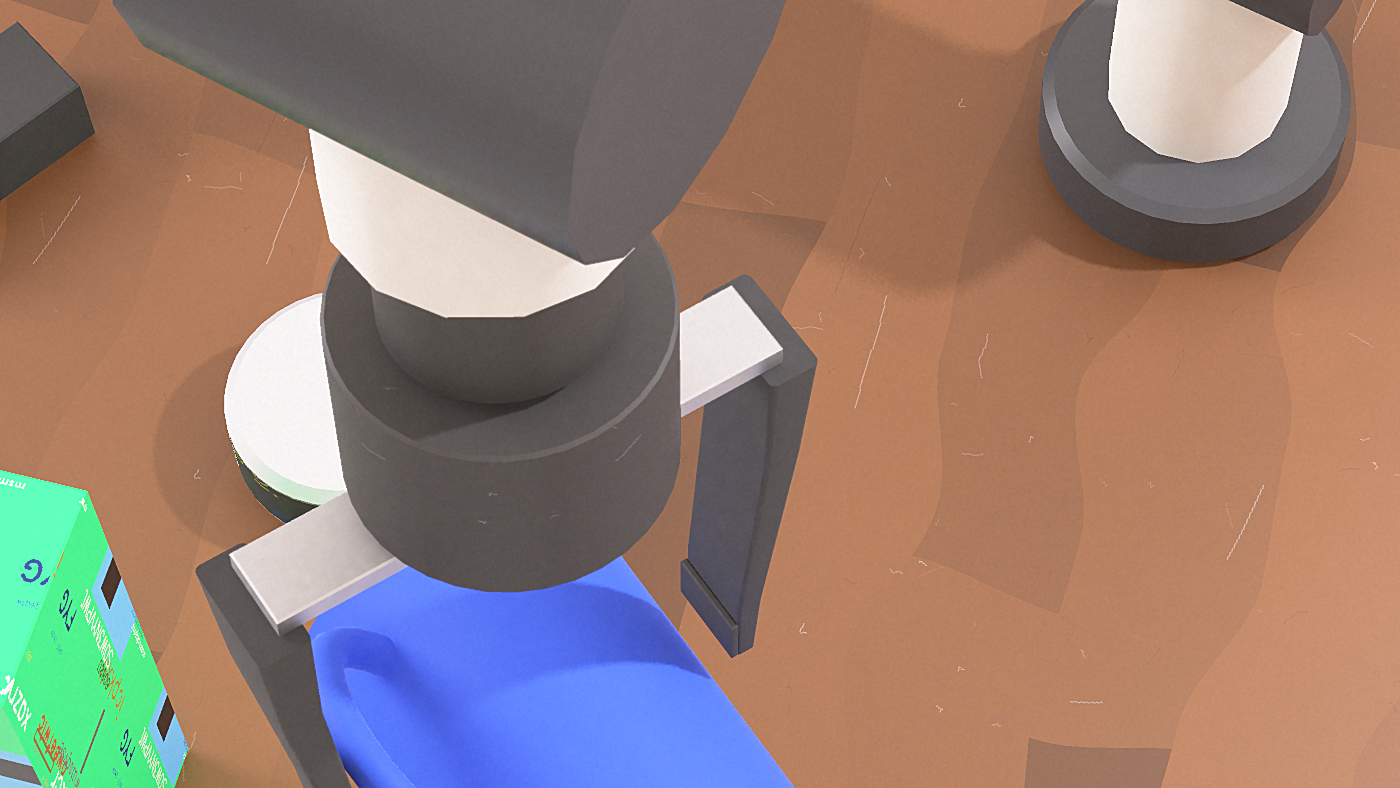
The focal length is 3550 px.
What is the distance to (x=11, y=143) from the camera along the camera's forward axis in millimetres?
1281

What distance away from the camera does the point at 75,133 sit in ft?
4.281

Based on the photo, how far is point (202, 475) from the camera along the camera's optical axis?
1.247 m

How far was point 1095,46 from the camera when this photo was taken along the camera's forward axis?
4.203 feet

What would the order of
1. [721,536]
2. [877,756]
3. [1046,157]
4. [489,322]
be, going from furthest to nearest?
[1046,157] > [877,756] > [721,536] > [489,322]

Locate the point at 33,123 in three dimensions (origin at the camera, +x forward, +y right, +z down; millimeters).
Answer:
(1282, -241, -98)

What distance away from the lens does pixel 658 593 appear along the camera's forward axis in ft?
4.008

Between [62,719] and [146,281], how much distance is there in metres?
0.271

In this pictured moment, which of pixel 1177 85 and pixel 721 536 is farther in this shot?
pixel 1177 85

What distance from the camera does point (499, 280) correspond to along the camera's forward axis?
645mm

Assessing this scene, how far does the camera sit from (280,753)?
1.197 m

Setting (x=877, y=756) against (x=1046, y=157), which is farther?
(x=1046, y=157)

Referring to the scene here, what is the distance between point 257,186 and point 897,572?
0.280 meters

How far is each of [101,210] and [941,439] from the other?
1.048 ft

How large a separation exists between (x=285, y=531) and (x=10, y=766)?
13.05 inches

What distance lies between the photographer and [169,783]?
1.184 meters

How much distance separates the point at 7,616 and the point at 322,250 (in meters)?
0.311

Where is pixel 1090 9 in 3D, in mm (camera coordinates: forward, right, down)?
(1289, 142, -140)

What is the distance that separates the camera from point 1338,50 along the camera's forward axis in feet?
4.207

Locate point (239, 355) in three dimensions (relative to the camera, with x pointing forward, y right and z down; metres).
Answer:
(1.232, -0.160, -0.013)

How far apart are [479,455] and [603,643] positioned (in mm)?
170

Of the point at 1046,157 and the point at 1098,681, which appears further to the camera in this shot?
the point at 1046,157

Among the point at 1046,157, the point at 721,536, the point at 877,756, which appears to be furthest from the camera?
the point at 1046,157
